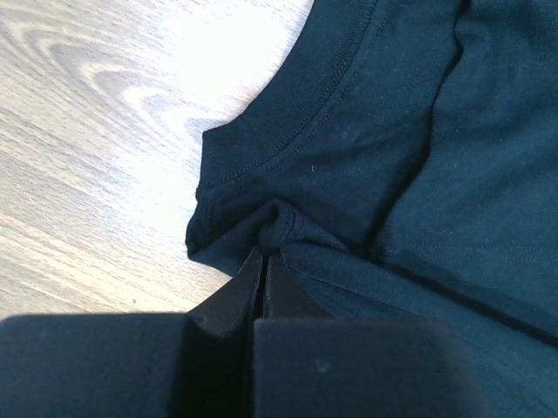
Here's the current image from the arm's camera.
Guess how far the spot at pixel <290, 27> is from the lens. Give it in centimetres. 15.3
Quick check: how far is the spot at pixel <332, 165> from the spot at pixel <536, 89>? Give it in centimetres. 10.1
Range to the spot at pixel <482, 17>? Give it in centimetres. 15.1
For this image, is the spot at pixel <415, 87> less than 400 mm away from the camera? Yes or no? yes
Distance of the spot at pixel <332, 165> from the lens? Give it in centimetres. 17.0
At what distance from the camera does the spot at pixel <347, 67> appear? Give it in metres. 0.155
